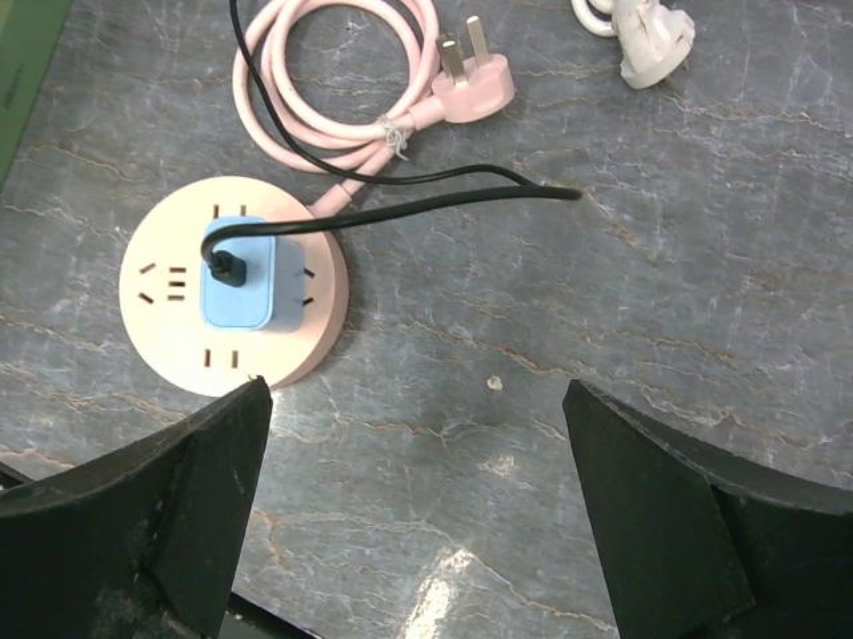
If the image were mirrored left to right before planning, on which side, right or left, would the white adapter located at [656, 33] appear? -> Left.
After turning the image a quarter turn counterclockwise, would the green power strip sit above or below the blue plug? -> Below.
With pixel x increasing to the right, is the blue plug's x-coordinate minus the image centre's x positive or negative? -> Negative.
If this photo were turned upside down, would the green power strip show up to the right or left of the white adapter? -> Right.
